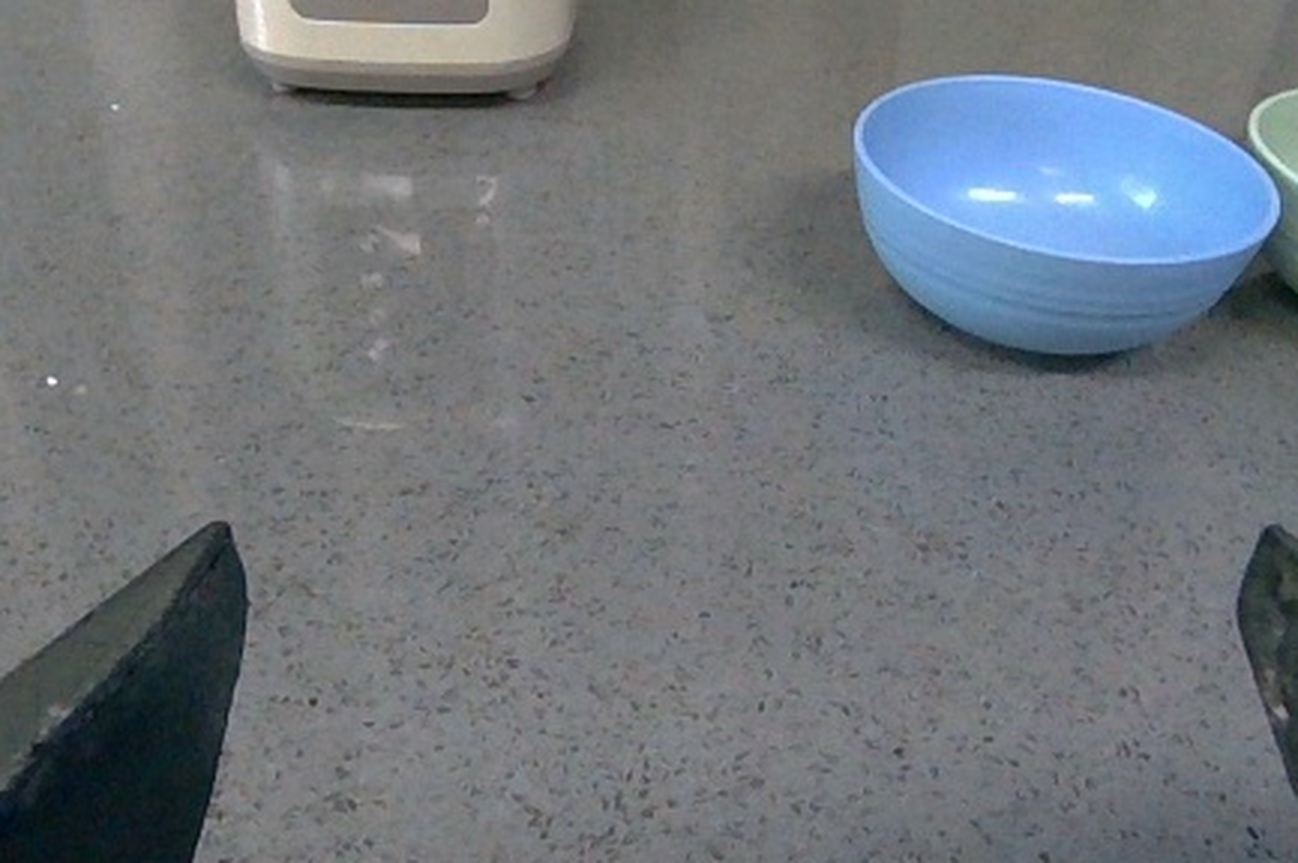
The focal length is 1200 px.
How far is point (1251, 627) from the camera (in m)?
0.100
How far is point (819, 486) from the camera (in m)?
0.332
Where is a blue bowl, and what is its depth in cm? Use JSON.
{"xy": [1062, 217], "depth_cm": 43.9}
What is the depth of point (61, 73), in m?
0.564
